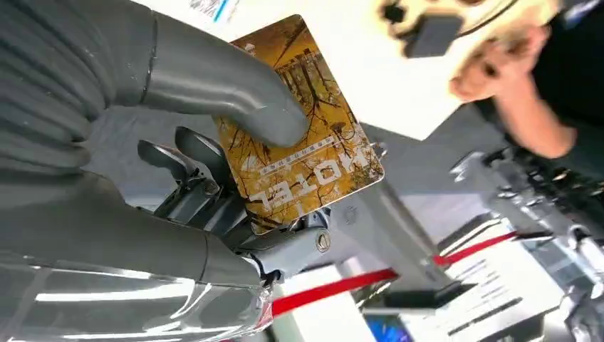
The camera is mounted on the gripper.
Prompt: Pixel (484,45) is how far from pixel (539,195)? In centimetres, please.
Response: 167.5cm

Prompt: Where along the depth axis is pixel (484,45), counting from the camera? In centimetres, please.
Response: 45.9cm

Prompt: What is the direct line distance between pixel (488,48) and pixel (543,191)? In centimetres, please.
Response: 174.4cm

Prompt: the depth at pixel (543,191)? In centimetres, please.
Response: 175.9cm

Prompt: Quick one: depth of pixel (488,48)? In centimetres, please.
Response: 45.0cm

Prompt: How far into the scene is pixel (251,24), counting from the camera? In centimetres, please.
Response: 26.4cm

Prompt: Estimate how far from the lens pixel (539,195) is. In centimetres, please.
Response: 171.7cm

